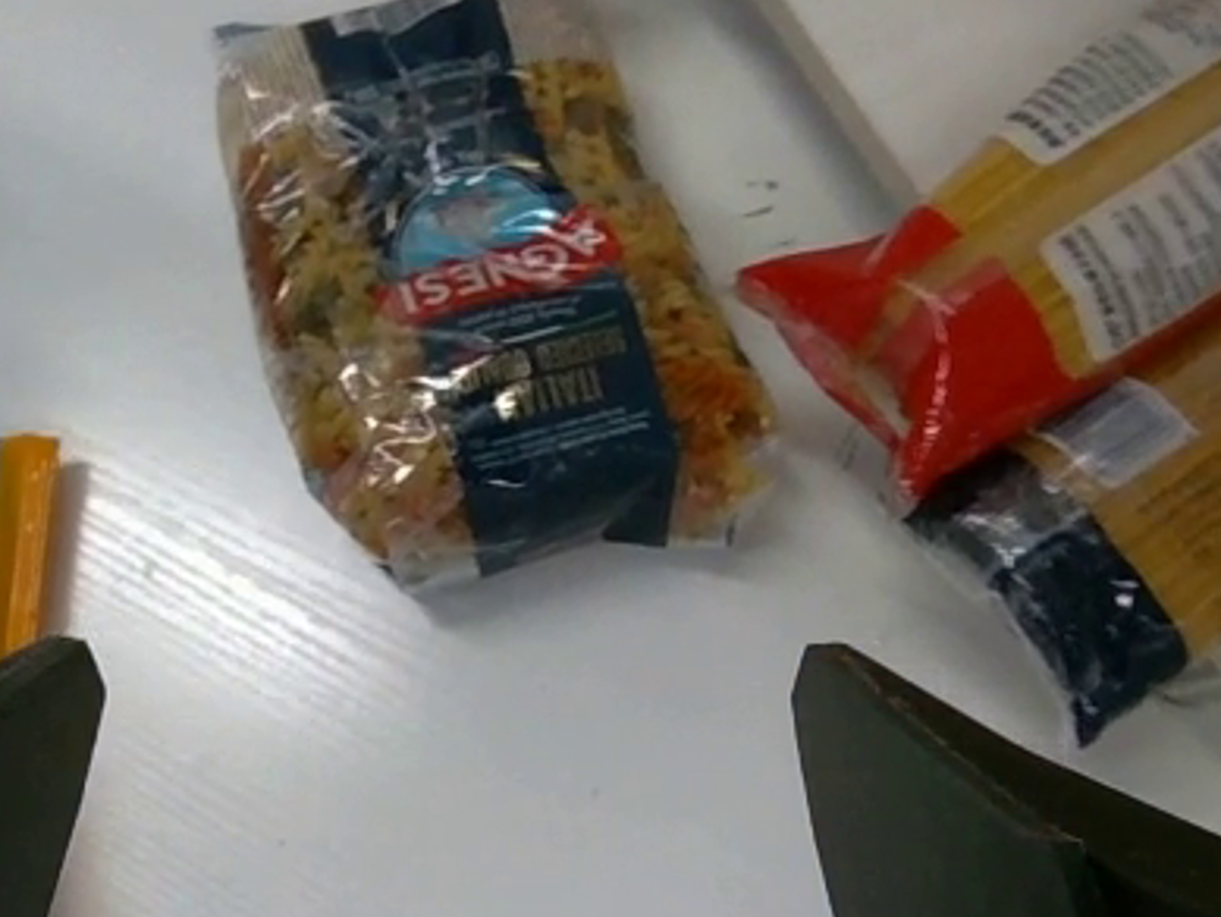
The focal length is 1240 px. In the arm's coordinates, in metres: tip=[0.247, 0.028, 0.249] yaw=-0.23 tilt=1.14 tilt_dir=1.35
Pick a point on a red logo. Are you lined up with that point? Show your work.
Red logo: at (569, 249)
Going straight down, the gripper lands at: (505, 775)
Offset right in the picture ≈ 0.022 m
Offset up in the picture ≈ 0.145 m
Picture right, in the arm's axes = (cos(yaw), sin(yaw)) = (cos(-0.23), sin(-0.23)) = (0.974, -0.228)
Picture up, in the arm's axes = (-sin(yaw), cos(yaw)) = (0.228, 0.974)
Move = offset right × picture right + offset up × picture up = 0.022 × (0.974, -0.228) + 0.145 × (0.228, 0.974) = (0.054, 0.136) m
Target = tip + move = (0.247, 0.028) + (0.054, 0.136) = (0.301, 0.164) m
Length of the move = √(0.054² + 0.136²) = 0.146 m
Lined up (within 0.02 m)? 0.146 ≥ 0.02, so no
